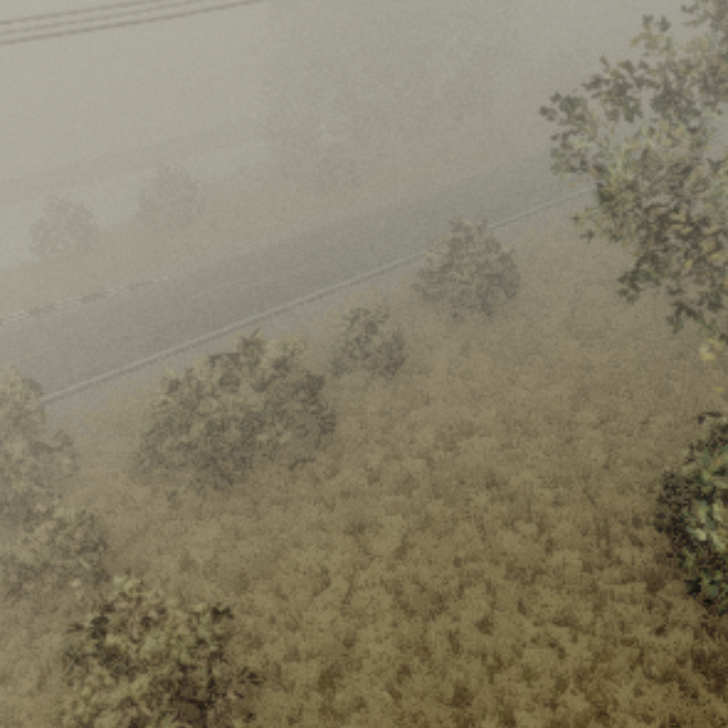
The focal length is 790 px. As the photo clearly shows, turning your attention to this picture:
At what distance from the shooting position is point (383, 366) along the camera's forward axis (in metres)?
22.6

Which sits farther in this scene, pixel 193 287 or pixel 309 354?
pixel 193 287

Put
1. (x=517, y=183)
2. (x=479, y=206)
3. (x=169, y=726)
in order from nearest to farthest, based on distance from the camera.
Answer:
1. (x=169, y=726)
2. (x=479, y=206)
3. (x=517, y=183)

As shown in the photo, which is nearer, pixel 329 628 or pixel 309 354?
pixel 329 628

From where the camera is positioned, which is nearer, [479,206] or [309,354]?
[309,354]

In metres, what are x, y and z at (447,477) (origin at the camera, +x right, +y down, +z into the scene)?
(1.79, 2.39, 17.81)

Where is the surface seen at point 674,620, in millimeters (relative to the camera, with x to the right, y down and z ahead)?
(4996, 4068, 13615)

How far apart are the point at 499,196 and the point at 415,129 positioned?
14645mm

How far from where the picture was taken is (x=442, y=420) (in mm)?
19479

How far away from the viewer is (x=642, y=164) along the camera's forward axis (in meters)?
12.8

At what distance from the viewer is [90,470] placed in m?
19.7

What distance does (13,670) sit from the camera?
575 inches

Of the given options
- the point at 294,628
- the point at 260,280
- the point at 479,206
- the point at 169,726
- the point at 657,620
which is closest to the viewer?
the point at 169,726

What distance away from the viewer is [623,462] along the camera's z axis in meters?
17.5

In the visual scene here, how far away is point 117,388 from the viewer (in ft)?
79.6

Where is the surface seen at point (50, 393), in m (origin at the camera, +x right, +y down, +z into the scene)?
(-9.77, 0.82, 24.20)

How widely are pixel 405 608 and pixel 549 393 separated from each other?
7.33 meters

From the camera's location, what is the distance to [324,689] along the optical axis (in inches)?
535

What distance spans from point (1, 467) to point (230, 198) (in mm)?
28433

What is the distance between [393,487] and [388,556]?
86.1 inches
